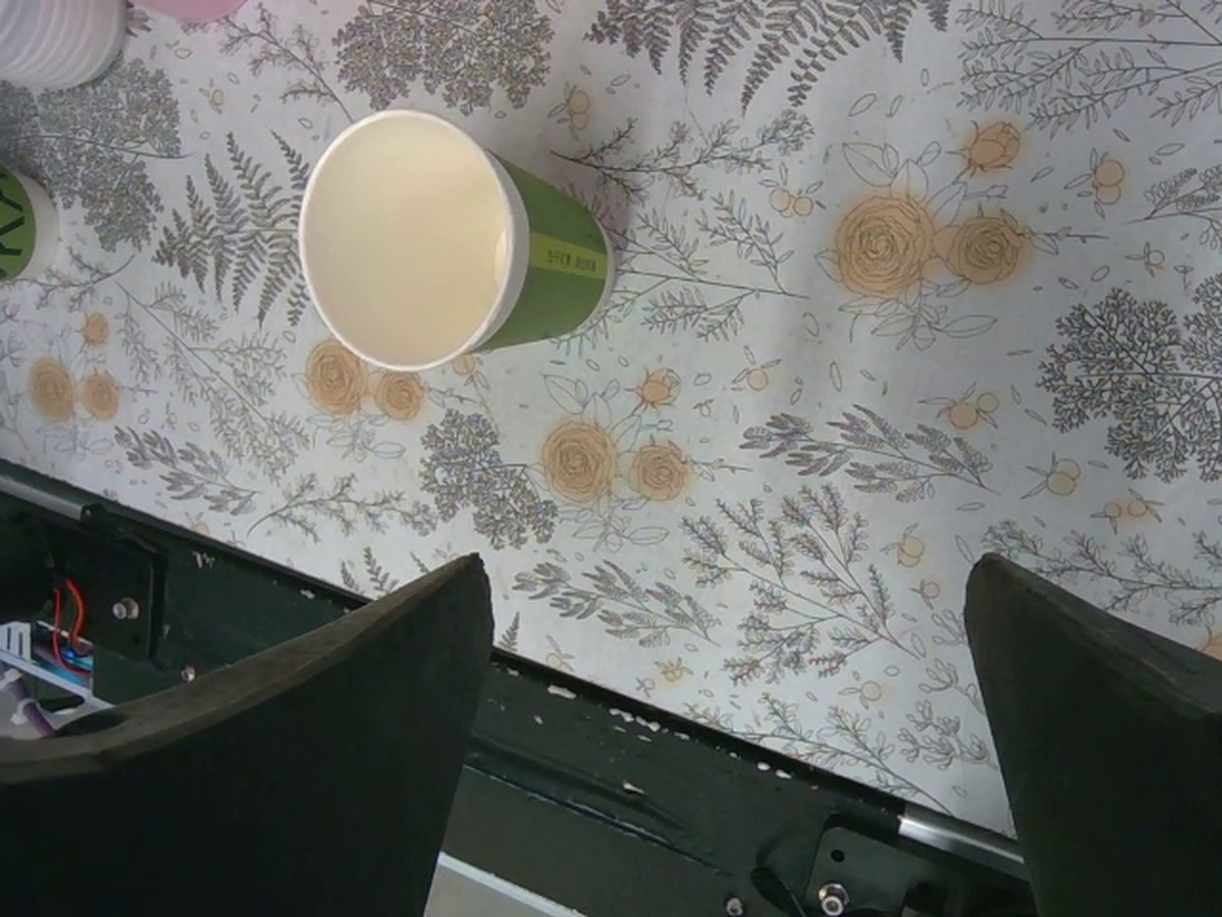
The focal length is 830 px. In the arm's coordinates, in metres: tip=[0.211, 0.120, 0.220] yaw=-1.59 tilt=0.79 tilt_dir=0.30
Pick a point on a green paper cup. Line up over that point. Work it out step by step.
Green paper cup: at (457, 253)
Where the gripper would land: (888, 444)
Error right in the picture ≈ -0.174 m
Error up in the picture ≈ 0.082 m
Picture right, in the arm's axes = (cos(yaw), sin(yaw)) = (cos(-1.59), sin(-1.59)) = (-0.019, -1.000)
Picture up, in the arm's axes = (-sin(yaw), cos(yaw)) = (1.000, -0.019)
Move = error right · picture right + error up · picture up = -0.174 · (-0.019, -1.000) + 0.082 · (1.000, -0.019) = (0.085, 0.172) m
Goal = tip + move = (0.211, 0.120) + (0.085, 0.172) = (0.296, 0.292) m
Length of the move = √(0.085² + 0.172²) = 0.192 m
Lined up already (within 0.02 m)? 0.192 ≥ 0.02, so no
